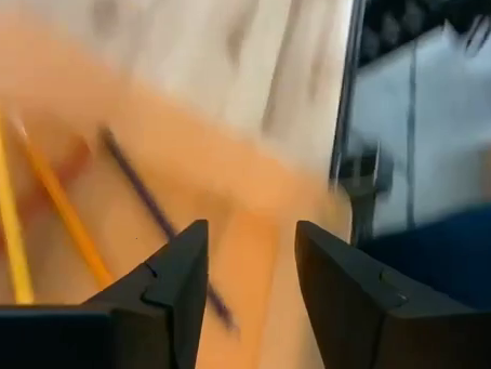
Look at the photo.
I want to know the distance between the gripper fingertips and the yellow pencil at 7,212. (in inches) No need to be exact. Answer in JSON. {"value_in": 6}
